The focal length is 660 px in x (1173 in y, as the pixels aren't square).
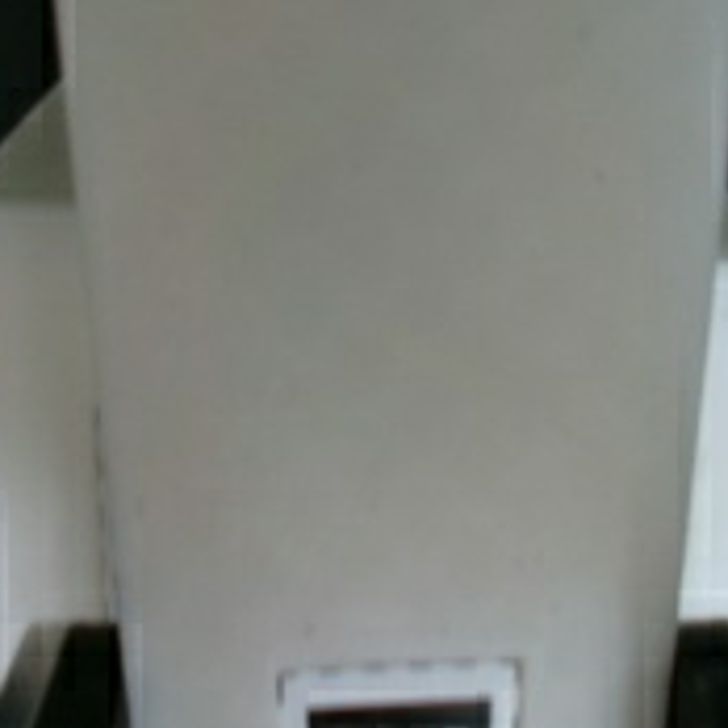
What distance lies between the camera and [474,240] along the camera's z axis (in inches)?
2.69

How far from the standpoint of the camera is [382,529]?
7.4 centimetres

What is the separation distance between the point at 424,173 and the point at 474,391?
0.01 m

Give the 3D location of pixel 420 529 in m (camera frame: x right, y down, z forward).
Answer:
(0.006, 0.010, 0.075)

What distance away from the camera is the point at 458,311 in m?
0.07

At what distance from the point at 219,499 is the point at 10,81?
0.598 ft

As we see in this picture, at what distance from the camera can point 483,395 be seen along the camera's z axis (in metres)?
0.07

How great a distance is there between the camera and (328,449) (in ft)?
0.24

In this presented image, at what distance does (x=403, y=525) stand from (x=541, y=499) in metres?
0.02

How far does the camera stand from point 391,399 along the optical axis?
7.1cm

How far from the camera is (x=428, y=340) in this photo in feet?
0.23

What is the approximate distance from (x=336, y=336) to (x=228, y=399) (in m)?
0.01

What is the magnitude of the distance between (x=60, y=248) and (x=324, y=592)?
0.06 meters

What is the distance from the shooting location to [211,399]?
0.07 meters

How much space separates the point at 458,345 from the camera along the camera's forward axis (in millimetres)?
71

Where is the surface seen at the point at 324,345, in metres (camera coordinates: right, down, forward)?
(-0.004, -0.001, 0.070)

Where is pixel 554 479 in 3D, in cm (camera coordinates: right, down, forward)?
(2.1, 0.7, 7.4)

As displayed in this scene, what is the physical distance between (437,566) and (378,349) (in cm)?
1.6
